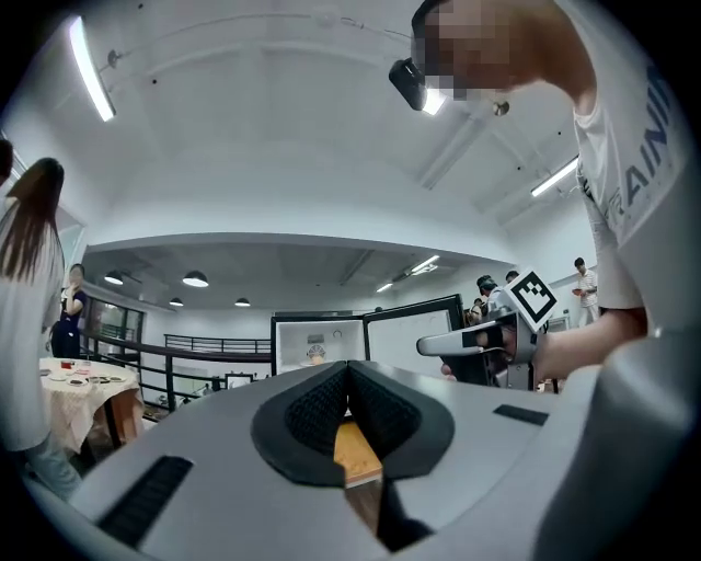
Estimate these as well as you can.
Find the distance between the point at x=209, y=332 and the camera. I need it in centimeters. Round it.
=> 430 cm
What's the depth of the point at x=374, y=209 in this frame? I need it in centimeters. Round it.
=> 206 cm
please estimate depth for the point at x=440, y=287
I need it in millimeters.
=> 4731 mm
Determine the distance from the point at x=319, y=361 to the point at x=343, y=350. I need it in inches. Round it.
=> 8 in
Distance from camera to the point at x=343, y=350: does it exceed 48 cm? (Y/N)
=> Y
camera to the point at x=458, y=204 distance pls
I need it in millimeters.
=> 2807 mm
